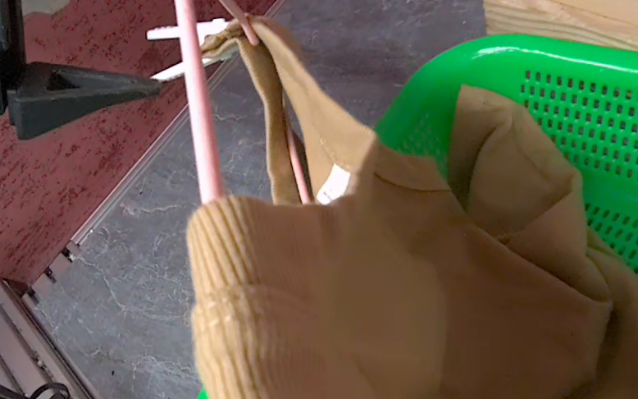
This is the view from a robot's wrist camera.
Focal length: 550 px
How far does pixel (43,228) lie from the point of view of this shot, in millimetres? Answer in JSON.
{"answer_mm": 663}

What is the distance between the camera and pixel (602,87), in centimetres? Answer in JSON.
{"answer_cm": 40.0}

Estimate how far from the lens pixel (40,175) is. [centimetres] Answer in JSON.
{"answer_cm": 63.5}

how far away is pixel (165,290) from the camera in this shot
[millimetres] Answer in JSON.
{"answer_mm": 533}

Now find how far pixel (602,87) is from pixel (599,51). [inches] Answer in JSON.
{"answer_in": 0.9}

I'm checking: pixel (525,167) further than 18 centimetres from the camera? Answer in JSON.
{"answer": true}

